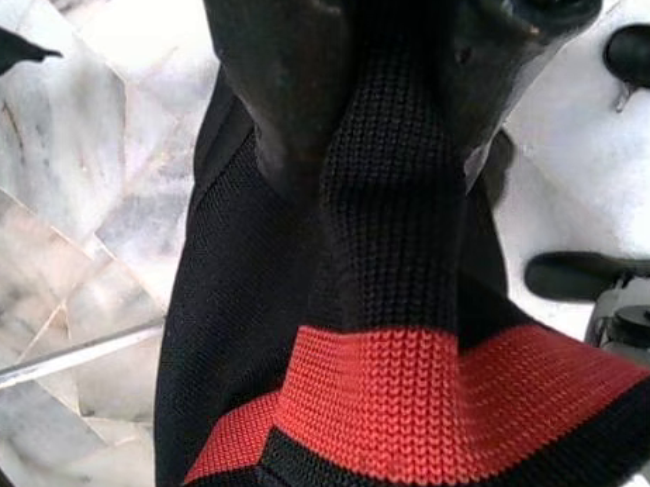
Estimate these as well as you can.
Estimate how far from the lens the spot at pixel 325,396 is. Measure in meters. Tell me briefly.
Approximately 0.066 m.
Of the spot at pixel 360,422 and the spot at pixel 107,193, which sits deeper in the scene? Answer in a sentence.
The spot at pixel 107,193 is the farther one.
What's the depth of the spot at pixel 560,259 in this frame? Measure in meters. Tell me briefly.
Close to 0.687 m.
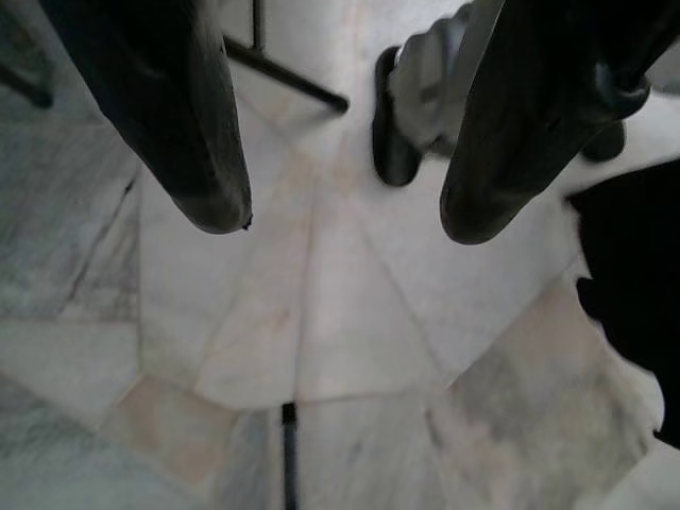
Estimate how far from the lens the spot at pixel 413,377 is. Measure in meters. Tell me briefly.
Approximately 0.692 m.
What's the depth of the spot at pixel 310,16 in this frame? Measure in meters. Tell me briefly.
Close to 0.607 m.
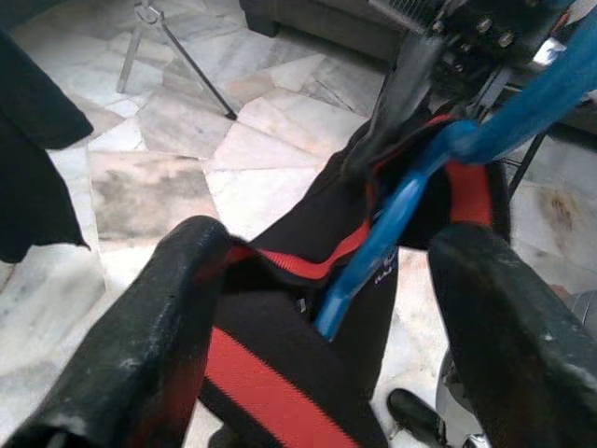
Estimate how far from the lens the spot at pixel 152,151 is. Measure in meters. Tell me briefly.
Approximately 1.120 m.
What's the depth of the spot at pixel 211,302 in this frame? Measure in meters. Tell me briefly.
Close to 0.084 m.
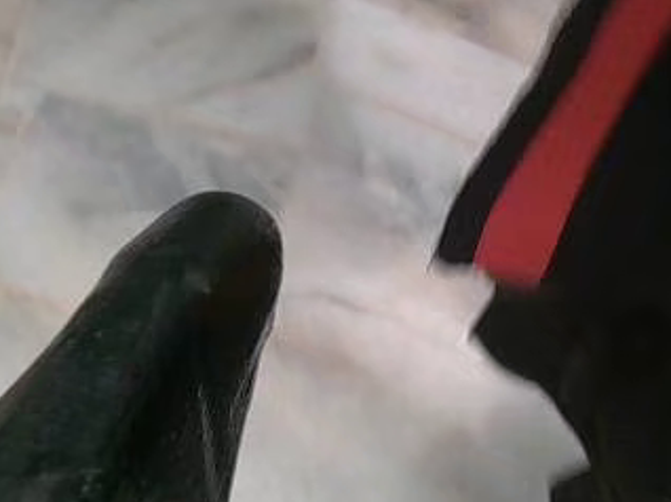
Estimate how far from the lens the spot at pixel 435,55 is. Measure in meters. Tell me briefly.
Approximately 0.902 m.
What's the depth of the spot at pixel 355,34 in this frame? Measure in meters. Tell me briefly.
Close to 0.913 m.
